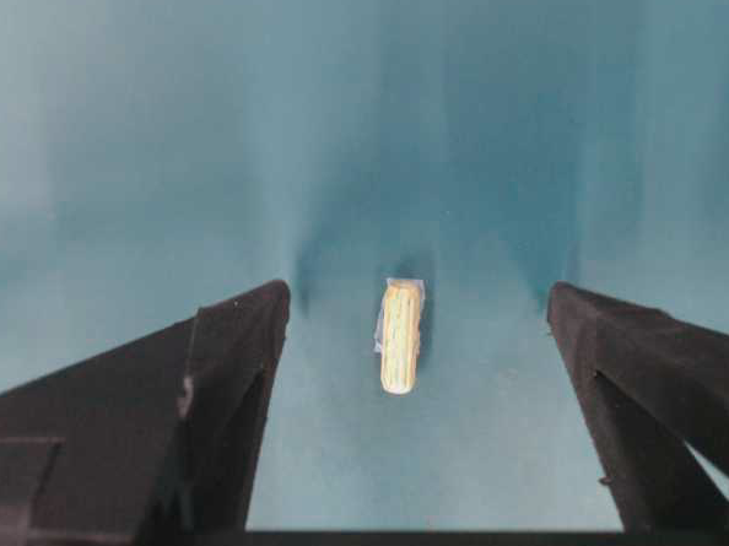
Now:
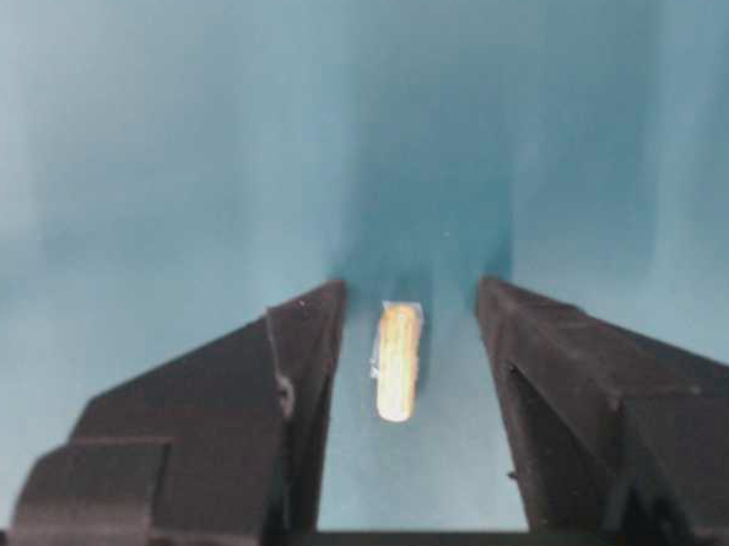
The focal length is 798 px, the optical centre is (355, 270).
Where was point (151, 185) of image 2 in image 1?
[155, 164]
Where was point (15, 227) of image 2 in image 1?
[22, 207]
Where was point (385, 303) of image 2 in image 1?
[388, 280]
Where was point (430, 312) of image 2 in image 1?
[432, 288]
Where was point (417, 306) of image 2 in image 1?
[419, 283]
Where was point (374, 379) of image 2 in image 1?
[378, 353]
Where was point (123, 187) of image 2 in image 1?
[128, 166]
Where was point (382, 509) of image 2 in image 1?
[386, 480]
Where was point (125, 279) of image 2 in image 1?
[131, 257]
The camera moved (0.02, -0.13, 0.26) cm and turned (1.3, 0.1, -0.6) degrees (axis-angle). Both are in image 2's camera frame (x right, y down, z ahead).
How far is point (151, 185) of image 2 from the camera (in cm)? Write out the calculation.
Match in image 1: (155, 164)
Lens distortion: small
Without the rotation = (155, 164) rotated by (-1.3, -0.1, 0.6) degrees = (155, 180)
Parallax in y = 180 − 185 = -5 px, too small to triangulate
Estimated depth ≈ 14.6 cm
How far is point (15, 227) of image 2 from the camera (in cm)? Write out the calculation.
Match in image 1: (22, 207)
Lens distortion: small
Without the rotation = (22, 207) rotated by (-1.3, -0.1, 0.6) degrees = (21, 222)
Parallax in x = 21 − 15 = 6 px, too small to triangulate
Estimated depth ≈ 14.7 cm
